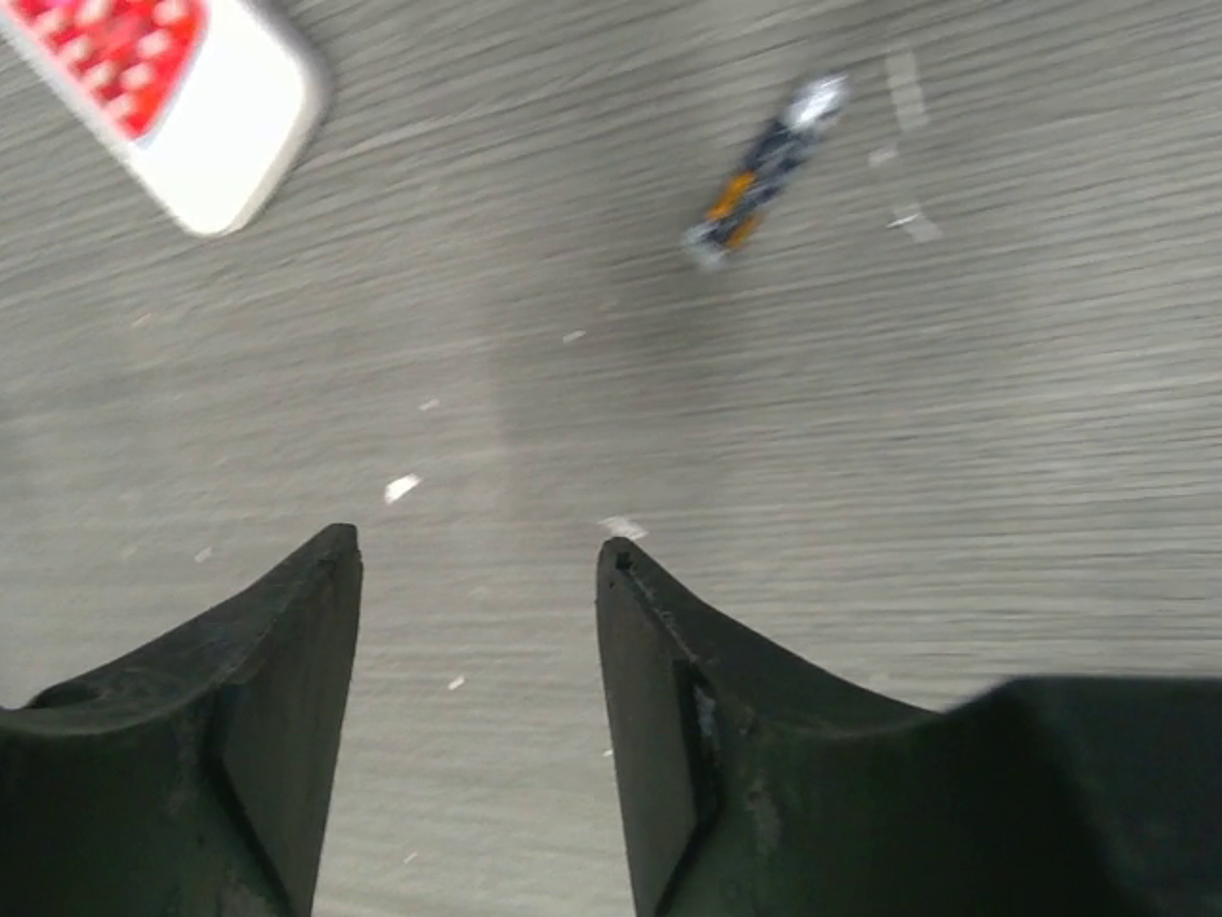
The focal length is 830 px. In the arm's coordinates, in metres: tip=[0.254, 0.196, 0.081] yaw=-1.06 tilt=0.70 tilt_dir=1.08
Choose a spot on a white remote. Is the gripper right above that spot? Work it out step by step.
White remote: at (191, 77)
Going straight down, the gripper lands at: (592, 454)
Gap right in the image: about -0.099 m
Gap up in the image: about 0.090 m
Image right, in the arm's axes = (cos(yaw), sin(yaw)) = (cos(-1.06), sin(-1.06)) = (0.489, -0.872)
Image up, in the arm's axes = (-sin(yaw), cos(yaw)) = (0.872, 0.489)
Move = gap right * image right + gap up * image up = -0.099 * (0.489, -0.872) + 0.090 * (0.872, 0.489) = (0.030, 0.130) m
Target = tip + move = (0.254, 0.196) + (0.030, 0.130) = (0.284, 0.326) m
Length of the move = sqrt(0.030^2 + 0.130^2) = 0.133 m
Lined up (within 0.02 m)? 0.133 >= 0.02, so no
